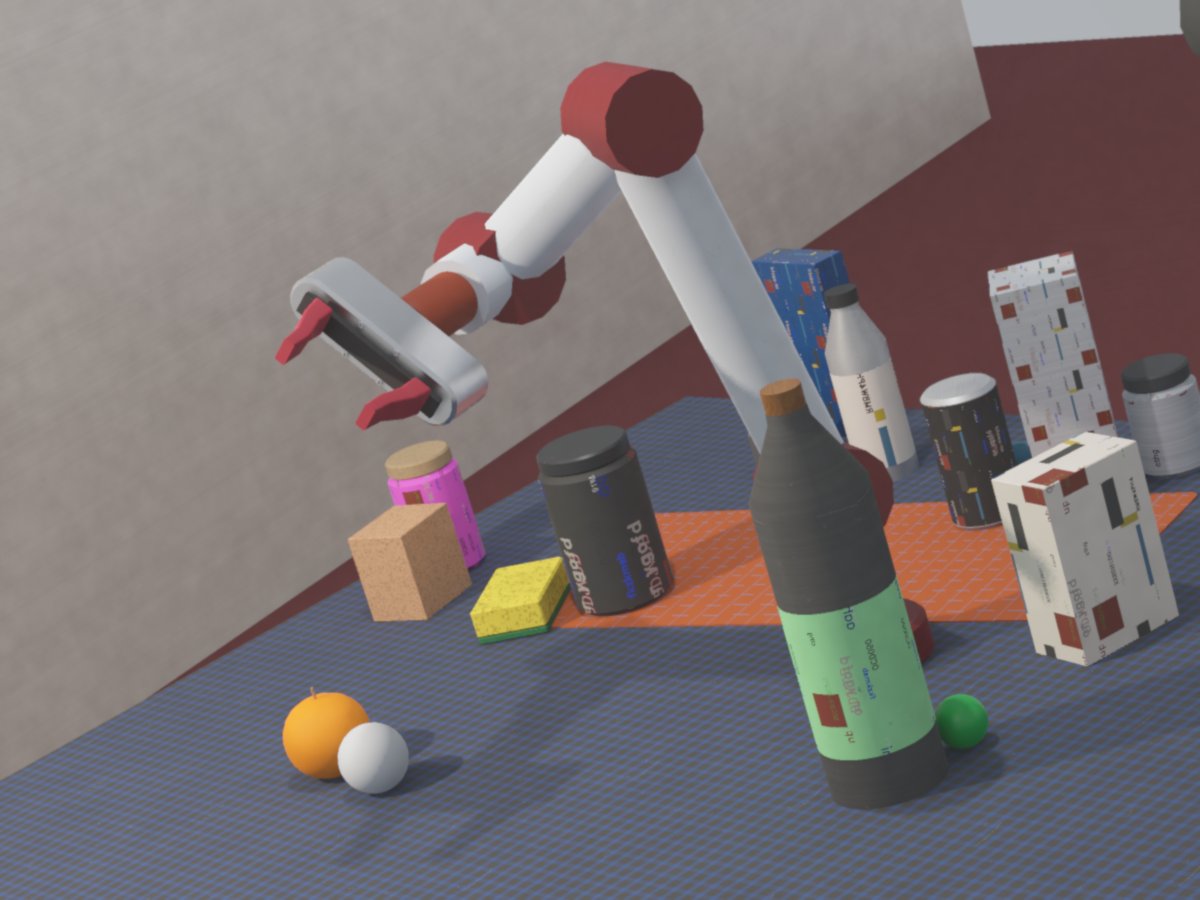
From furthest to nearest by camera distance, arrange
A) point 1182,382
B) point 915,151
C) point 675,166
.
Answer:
1. point 915,151
2. point 1182,382
3. point 675,166

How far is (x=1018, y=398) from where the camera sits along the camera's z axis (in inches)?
106.58

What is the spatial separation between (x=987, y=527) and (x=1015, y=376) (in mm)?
144

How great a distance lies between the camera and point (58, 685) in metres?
5.489

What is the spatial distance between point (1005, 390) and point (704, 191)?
3567 millimetres

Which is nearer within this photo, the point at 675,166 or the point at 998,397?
the point at 675,166

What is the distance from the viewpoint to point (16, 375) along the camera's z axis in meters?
5.439

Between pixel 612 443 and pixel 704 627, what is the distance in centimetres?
18.1

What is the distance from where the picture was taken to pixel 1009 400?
5851 millimetres

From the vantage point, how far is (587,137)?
2.382 metres

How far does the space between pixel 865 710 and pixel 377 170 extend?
3.990 metres

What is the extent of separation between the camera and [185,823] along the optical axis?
8.704ft

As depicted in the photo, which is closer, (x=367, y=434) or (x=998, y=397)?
(x=998, y=397)

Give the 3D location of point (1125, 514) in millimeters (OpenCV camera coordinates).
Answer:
(398, 49, 2440)

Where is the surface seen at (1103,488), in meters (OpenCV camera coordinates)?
(0.379, 0.029, 2.426)

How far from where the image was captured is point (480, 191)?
639.4cm

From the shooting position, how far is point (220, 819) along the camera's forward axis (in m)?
2.640
